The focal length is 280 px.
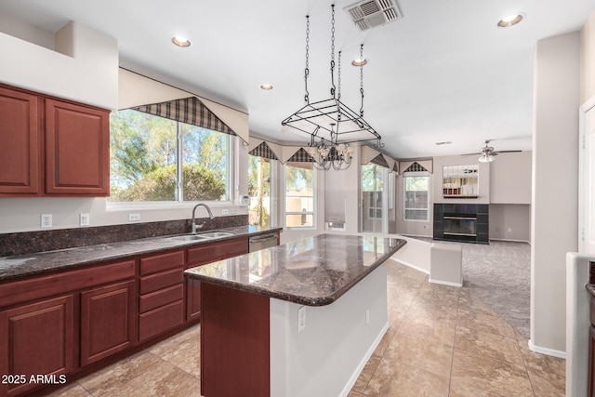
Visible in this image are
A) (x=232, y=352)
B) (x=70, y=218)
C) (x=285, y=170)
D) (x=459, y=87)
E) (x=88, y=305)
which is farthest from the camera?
(x=285, y=170)

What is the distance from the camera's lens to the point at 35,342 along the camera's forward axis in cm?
177

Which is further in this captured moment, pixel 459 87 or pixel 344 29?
pixel 459 87

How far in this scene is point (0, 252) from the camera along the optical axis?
6.65 ft

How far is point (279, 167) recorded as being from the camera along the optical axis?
6.00 meters

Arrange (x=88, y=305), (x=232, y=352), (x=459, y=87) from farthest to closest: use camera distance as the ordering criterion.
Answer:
(x=459, y=87)
(x=88, y=305)
(x=232, y=352)

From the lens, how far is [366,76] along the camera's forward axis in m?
3.04

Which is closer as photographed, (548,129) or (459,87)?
(548,129)

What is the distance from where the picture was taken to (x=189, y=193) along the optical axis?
3570mm

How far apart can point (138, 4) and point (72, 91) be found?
2.87 ft

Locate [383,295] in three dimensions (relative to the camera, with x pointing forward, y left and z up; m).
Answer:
(2.74, -0.84, -0.95)

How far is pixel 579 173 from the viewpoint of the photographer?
2191 mm

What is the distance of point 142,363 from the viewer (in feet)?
7.39

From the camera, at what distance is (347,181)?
6203 mm

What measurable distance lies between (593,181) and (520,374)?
1.53 m

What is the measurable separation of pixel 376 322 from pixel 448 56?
2553 millimetres

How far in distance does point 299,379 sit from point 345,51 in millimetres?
2532

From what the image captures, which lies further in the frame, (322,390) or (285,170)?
(285,170)

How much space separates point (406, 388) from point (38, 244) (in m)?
2.99

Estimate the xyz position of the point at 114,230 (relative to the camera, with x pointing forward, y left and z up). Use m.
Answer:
(2.66, 1.74, -0.30)

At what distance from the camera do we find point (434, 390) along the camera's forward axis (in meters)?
1.97

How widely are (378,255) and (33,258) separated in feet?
8.14

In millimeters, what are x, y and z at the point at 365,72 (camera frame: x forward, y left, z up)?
(2922, -714, 1321)
